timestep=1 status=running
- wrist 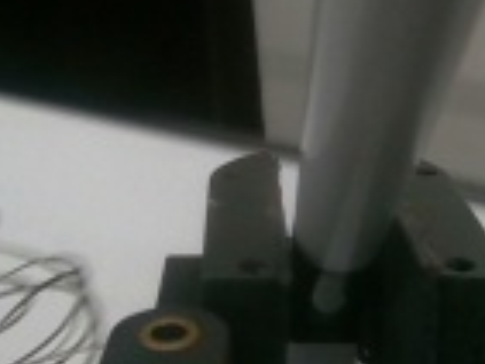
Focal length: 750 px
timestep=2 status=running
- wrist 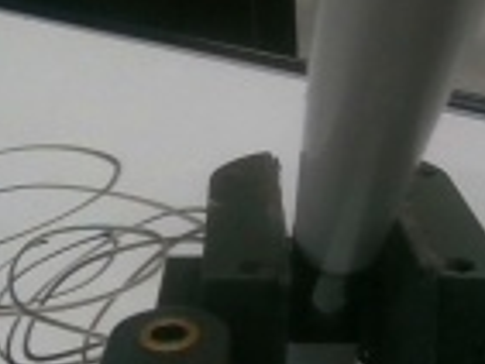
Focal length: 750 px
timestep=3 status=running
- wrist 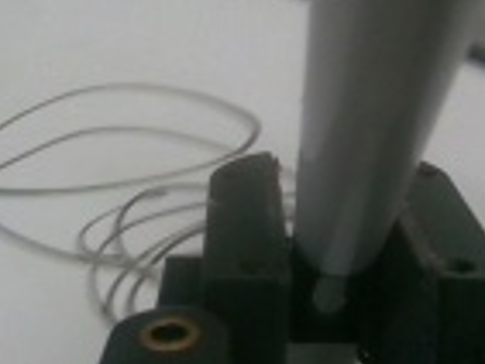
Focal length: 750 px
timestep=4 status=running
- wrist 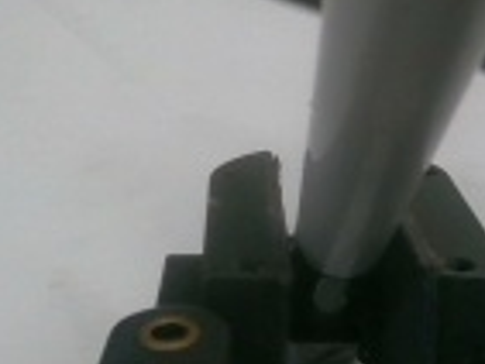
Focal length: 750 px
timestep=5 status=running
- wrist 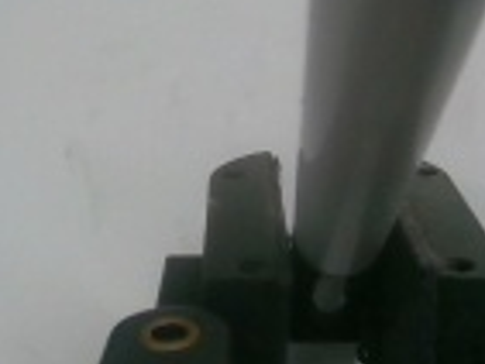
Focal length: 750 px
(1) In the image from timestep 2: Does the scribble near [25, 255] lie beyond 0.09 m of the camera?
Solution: Yes
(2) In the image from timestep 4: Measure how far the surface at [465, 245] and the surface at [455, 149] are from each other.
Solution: ~0.048 m
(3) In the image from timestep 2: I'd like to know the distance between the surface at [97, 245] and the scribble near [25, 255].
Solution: ~0.019 m
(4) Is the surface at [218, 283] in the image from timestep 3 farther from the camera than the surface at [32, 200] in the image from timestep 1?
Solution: No
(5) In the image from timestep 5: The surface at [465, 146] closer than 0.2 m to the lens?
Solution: Yes
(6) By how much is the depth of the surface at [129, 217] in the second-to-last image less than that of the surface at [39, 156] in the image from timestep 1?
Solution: 0.024 m
